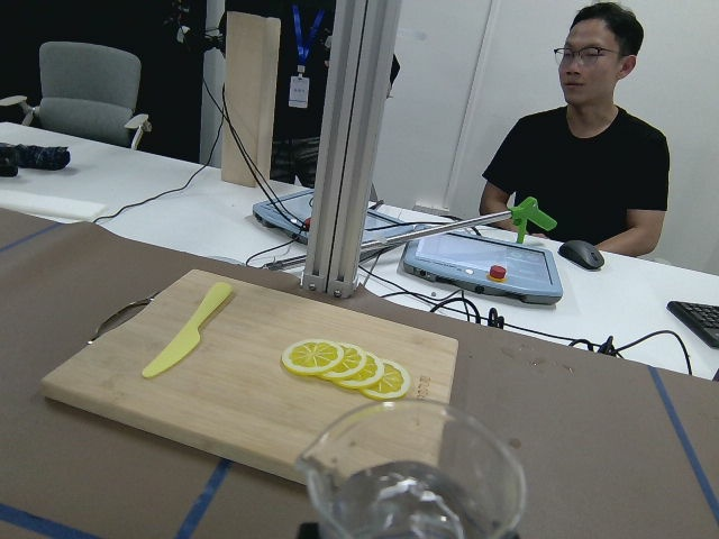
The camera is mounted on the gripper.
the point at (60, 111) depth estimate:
239 cm
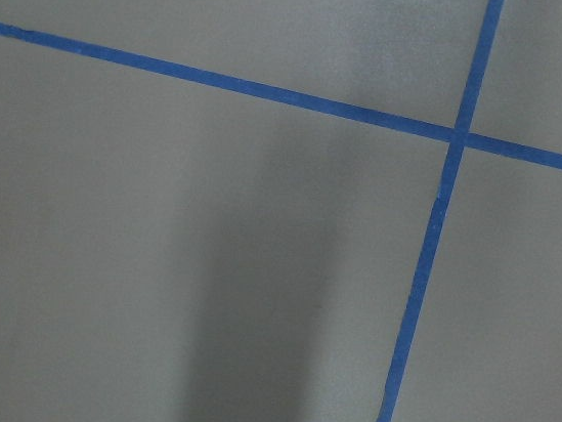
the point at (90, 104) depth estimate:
36 cm
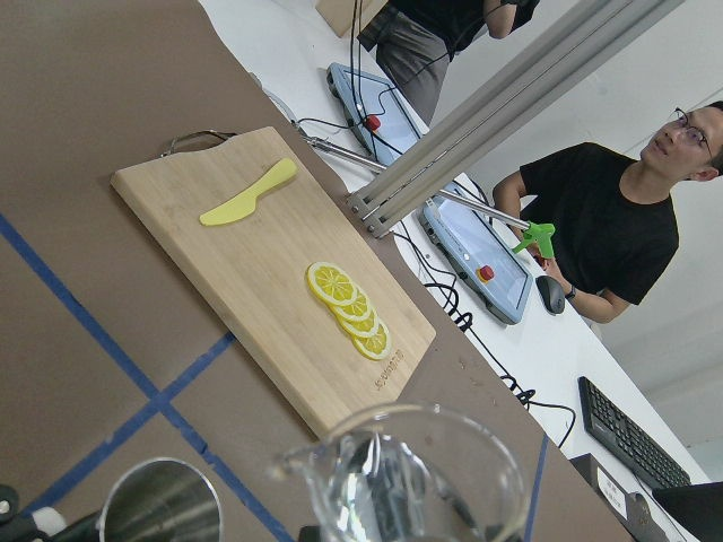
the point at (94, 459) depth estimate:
34 cm
